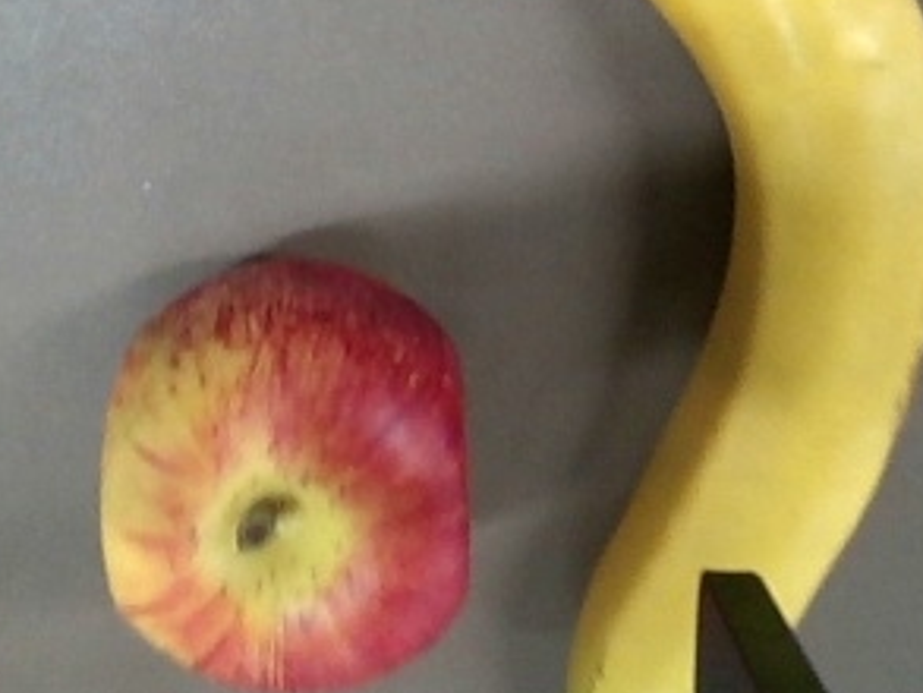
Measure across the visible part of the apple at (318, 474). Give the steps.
Physical size ≈ 5.9 cm
Edges: (102, 474), (464, 474)
Size in pixels = 464 - 102 = 362 px
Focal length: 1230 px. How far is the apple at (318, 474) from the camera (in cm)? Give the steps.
Depth = focal length * physical size / size in pixels = 1230 * 5.9 / 362 = 20.0 cm
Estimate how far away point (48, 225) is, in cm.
25.2
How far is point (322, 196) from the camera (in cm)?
25.0
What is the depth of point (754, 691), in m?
0.124
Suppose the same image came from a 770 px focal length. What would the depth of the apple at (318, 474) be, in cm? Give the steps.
Depth = focal length * physical size / size in pixels = 770 * 5.9 / 362 = 12.5 cm
